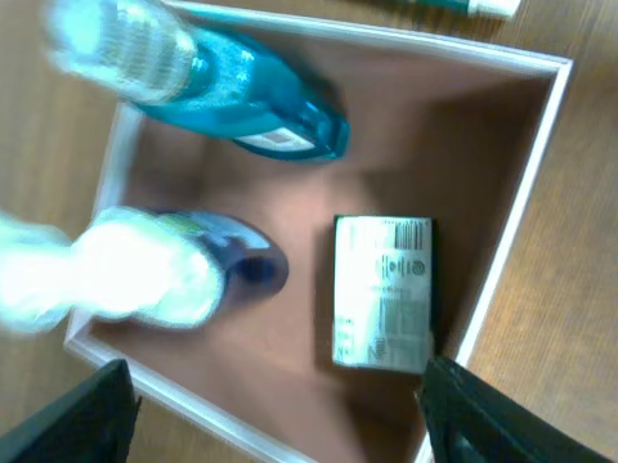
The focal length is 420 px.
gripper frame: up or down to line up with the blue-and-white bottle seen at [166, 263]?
down
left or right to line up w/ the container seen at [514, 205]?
right
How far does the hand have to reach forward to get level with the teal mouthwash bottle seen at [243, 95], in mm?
85 mm
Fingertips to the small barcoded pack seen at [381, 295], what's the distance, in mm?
152 mm
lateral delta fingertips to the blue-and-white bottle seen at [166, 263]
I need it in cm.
5.2 cm to the left
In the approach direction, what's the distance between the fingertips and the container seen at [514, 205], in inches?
2.9 in
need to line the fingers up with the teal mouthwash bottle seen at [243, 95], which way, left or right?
left
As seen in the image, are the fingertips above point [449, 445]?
yes
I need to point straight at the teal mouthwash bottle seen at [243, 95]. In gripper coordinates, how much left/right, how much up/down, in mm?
14 mm to the left, then 50 mm up
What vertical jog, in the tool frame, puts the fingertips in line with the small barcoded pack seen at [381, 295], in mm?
64 mm down
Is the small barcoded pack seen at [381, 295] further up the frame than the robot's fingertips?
yes
